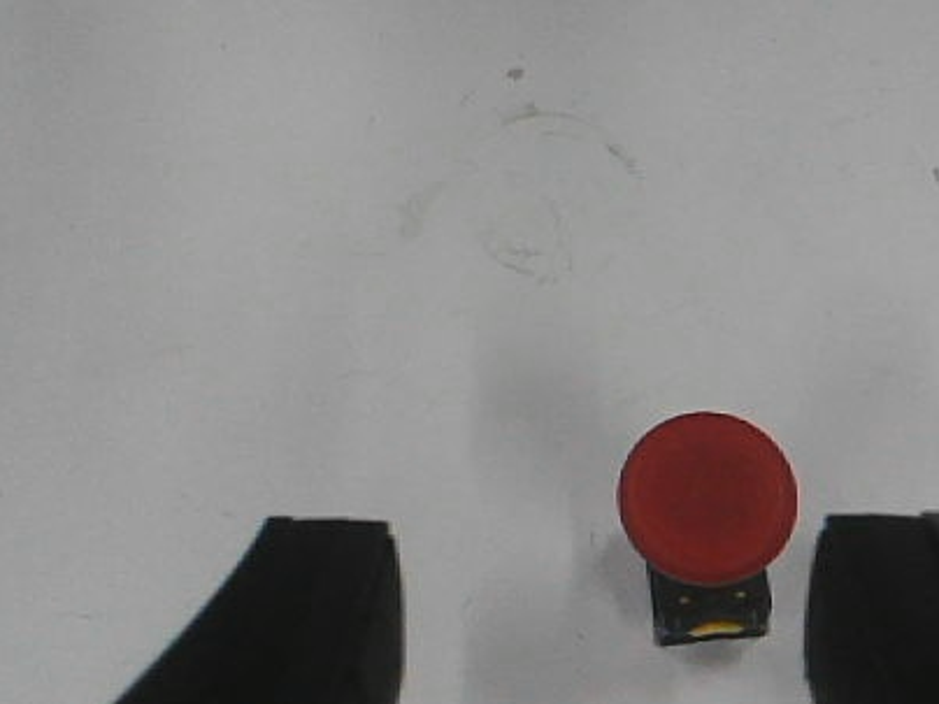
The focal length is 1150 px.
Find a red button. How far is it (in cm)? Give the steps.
Location: (705, 482)
Opposite edges: (619, 498), (796, 498)
Size in the image = 796 − 619 = 177 px
Actual size ≈ 3.7 cm
Distance = focal length × actual size ÷ size in the image = 1150 × 3.7 ÷ 177 = 24.0 cm
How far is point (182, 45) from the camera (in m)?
0.398
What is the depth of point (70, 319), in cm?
34.9
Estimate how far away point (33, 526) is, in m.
0.319
